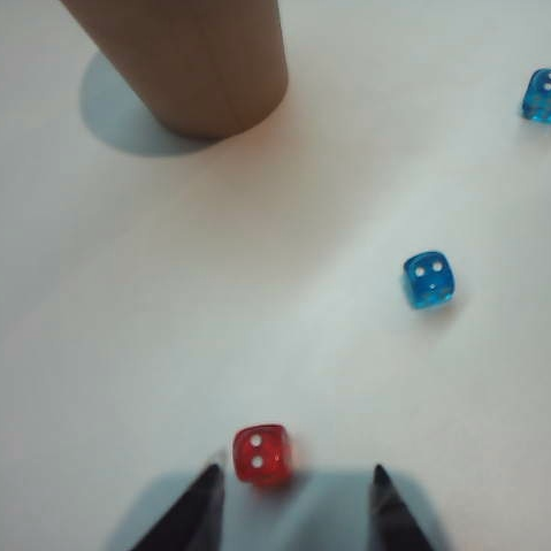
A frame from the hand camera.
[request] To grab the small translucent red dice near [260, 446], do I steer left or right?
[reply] Should be left.
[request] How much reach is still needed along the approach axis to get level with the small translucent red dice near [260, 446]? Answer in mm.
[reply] Approximately 22 millimetres.
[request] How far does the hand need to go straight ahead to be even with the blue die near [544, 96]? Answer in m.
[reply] Around 0.103 metres forward.
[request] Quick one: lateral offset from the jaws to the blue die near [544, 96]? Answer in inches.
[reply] Roughly 2.7 inches right.
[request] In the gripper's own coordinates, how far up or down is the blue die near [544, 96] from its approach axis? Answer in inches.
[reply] The gripper should go 2.0 inches up.
